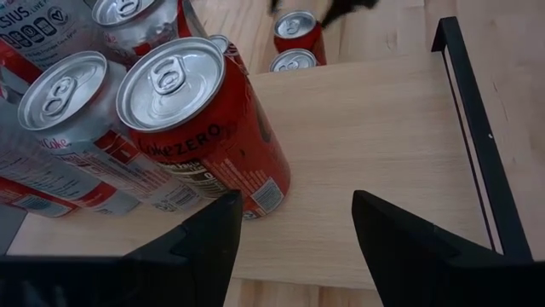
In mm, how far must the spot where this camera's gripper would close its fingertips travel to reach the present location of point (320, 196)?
105

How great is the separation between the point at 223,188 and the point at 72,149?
0.254 ft

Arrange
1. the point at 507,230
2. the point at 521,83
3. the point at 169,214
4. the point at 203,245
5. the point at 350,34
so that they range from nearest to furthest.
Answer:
the point at 203,245
the point at 507,230
the point at 169,214
the point at 521,83
the point at 350,34

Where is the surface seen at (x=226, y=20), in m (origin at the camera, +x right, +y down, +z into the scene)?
(-0.106, -0.294, 0.599)

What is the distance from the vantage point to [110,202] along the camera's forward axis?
0.225 m

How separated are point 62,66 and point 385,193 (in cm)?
21.7

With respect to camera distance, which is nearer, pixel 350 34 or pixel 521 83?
pixel 521 83

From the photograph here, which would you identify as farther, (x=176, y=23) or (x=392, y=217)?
(x=176, y=23)

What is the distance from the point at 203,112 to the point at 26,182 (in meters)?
0.146

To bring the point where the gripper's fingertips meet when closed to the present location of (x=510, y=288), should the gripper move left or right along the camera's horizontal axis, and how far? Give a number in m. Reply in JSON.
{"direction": "right", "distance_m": 0.028}

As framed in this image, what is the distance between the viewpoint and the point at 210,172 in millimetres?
132

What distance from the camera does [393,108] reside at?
0.751ft

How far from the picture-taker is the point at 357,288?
6.88 inches

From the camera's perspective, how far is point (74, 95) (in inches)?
5.35

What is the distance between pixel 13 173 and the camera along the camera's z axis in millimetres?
163

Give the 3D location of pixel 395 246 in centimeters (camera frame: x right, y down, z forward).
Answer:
(3.3, 2.5, 7.5)

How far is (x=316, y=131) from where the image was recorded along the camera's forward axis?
9.42 inches

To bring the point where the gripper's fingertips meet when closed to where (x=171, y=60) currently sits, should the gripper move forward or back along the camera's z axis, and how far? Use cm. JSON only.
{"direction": "forward", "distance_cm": 2.0}

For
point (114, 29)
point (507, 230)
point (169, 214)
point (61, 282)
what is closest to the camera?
point (61, 282)

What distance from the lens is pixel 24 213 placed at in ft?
0.922

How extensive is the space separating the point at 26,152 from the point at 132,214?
0.343 feet

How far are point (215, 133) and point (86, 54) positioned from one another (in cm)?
9.7

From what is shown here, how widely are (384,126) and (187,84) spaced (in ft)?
0.541

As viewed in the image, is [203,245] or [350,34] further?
[350,34]

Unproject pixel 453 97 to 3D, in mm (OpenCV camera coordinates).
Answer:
(142, -46, 217)

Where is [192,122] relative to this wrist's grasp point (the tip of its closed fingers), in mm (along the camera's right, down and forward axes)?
(-44, -33, 3)

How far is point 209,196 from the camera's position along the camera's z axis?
15.8 cm
